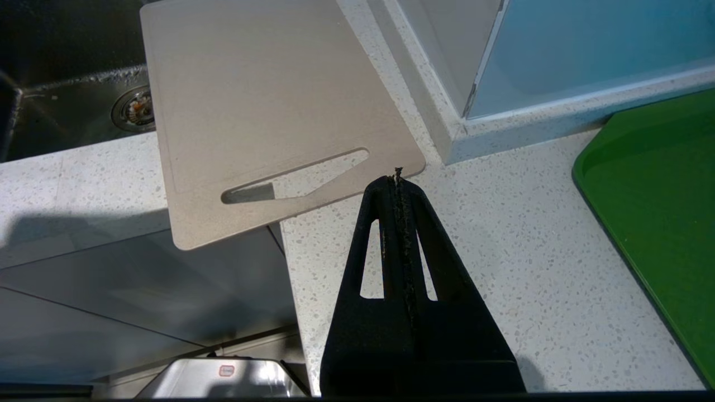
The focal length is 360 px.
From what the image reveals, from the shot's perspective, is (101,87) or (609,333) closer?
(609,333)

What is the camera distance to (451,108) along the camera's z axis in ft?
1.08

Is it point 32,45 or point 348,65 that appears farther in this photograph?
point 32,45

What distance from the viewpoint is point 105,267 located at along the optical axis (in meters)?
0.41

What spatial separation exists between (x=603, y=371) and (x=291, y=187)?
296 mm

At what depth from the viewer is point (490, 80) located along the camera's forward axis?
0.949ft

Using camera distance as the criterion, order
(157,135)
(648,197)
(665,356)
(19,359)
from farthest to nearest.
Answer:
1. (19,359)
2. (157,135)
3. (648,197)
4. (665,356)

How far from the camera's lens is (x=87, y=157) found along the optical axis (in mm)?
370

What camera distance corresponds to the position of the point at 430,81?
0.34 m

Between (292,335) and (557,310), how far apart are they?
34.77 inches

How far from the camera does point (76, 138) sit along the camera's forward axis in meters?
0.67

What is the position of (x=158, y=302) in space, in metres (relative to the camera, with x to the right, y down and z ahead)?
(-0.313, 0.157, 0.559)

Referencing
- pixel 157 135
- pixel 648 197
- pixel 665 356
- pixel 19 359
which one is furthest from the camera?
pixel 19 359

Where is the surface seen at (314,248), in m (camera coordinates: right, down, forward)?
(-0.039, 0.041, 0.318)

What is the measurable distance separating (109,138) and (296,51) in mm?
458

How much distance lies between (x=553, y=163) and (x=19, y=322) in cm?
70.4

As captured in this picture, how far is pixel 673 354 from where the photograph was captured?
271mm

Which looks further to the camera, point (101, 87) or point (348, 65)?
point (101, 87)

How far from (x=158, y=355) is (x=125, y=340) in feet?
0.72

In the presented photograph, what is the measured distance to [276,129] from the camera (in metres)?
0.38

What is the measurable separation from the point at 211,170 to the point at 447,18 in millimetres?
257

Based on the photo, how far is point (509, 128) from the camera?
13.09 inches

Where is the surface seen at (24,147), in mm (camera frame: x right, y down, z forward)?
(-614, -100, 655)
